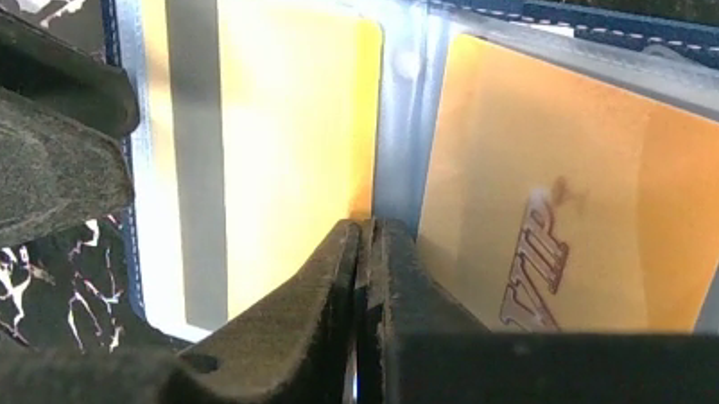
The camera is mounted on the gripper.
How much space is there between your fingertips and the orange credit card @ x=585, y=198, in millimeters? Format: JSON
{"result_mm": 51}
